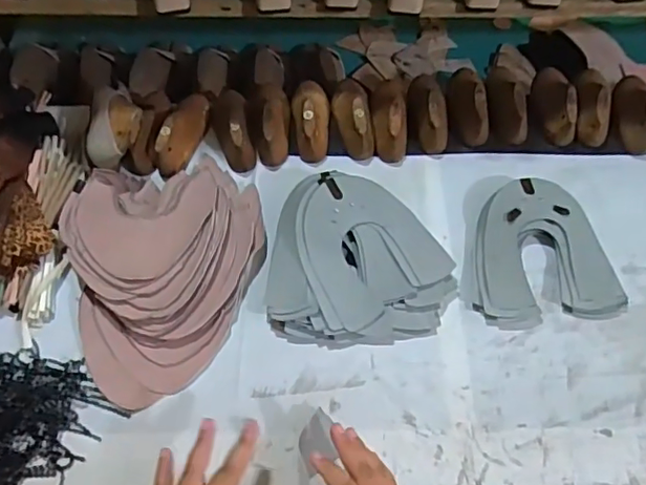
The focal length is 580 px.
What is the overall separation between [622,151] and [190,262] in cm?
57.7

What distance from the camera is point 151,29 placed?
1128 mm

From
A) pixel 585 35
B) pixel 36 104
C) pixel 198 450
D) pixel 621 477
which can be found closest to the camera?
pixel 198 450

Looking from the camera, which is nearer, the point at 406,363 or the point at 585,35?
the point at 406,363

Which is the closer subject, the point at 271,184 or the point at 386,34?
the point at 271,184

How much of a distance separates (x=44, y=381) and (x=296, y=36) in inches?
29.94

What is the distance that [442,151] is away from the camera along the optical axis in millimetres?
782

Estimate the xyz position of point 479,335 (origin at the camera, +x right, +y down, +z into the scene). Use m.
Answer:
(0.176, 0.104, 0.654)

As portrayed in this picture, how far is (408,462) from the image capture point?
58.5 centimetres

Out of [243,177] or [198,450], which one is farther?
[243,177]

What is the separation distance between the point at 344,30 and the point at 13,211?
69.6cm

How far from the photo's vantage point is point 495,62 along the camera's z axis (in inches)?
41.87

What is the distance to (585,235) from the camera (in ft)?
2.254

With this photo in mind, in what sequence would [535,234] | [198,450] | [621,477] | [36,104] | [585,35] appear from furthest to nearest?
1. [585,35]
2. [36,104]
3. [535,234]
4. [621,477]
5. [198,450]

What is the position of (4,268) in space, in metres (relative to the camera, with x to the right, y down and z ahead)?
(-0.359, 0.029, 0.658)

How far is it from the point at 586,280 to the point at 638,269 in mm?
70

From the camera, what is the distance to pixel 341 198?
67.9cm

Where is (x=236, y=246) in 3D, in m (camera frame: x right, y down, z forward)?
(-0.102, 0.004, 0.684)

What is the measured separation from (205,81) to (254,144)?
0.597ft

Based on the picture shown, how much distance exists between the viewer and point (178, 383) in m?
0.630

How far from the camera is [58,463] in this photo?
586 millimetres

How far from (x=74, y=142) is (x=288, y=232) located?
0.338m

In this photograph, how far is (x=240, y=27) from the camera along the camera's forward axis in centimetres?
112.0
